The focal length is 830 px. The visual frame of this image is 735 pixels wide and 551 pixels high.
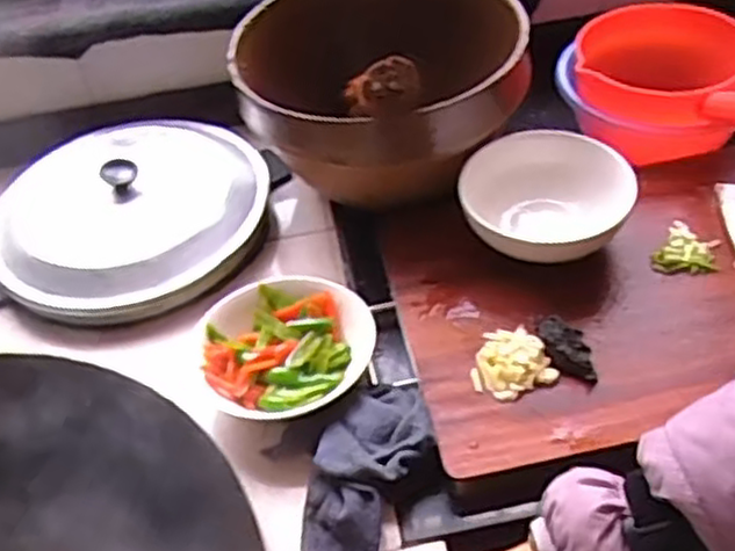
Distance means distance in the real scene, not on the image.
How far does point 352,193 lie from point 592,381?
0.935 ft

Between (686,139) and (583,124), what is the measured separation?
0.101m

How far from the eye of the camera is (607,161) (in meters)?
0.750

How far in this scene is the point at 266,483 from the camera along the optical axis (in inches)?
24.93

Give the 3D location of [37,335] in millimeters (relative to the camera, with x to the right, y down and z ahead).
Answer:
(-303, 56, 761)

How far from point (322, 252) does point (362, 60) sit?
0.221m

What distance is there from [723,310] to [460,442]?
0.248 metres

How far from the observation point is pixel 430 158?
724 millimetres

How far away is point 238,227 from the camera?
2.551 ft

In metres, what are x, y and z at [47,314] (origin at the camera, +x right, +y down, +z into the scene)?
(-0.295, 0.036, 0.763)

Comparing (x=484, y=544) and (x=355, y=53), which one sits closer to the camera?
(x=484, y=544)

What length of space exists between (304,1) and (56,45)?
0.270 meters

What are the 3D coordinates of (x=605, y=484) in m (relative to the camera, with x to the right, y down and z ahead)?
(0.123, 0.108, 0.425)

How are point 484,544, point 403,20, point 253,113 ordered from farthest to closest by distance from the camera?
point 403,20
point 253,113
point 484,544

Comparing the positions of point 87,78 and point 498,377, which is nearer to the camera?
point 498,377

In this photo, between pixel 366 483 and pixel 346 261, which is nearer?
pixel 366 483

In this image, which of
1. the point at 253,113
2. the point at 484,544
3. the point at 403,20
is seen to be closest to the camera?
the point at 484,544

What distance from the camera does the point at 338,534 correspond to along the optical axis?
23.52 inches

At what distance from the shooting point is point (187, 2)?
894 mm

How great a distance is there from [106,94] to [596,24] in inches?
21.21

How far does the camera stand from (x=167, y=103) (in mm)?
950

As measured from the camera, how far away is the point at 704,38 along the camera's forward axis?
0.870 m

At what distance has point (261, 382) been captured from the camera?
2.186ft
